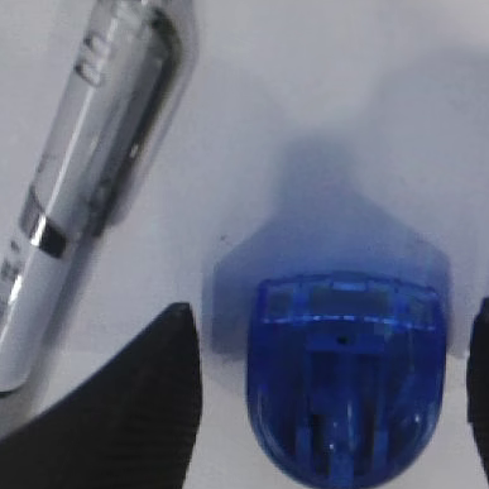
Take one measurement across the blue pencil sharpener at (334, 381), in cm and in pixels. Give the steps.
Physical size ≈ 3.6 cm
Opposite edges: (248, 379), (443, 385)
Size in pixels = √((443 - 248)² + (385 - 379)²) = 195 px
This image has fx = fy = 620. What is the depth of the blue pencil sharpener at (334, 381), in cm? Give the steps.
Depth = focal length · physical size / size in pixels = 620 · 3.6 / 195 = 11.4 cm
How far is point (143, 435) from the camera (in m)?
0.09
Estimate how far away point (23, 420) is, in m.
0.13
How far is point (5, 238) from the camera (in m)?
0.12
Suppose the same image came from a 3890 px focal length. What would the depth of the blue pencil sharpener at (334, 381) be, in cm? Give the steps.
Depth = focal length · physical size / size in pixels = 3890 · 3.6 / 195 = 71.8 cm
